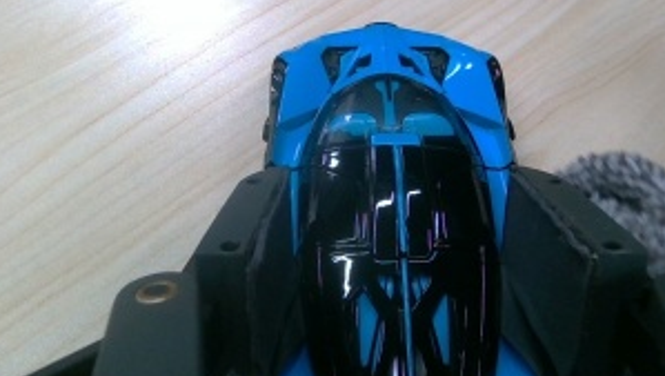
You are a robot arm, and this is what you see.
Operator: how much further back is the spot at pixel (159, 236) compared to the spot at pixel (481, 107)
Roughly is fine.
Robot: 0.02 metres
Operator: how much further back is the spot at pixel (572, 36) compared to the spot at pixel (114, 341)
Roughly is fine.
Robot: 0.12 metres
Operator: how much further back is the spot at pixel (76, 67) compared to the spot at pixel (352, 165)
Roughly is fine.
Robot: 0.08 metres
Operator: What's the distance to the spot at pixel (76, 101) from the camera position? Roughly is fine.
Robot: 0.17 metres
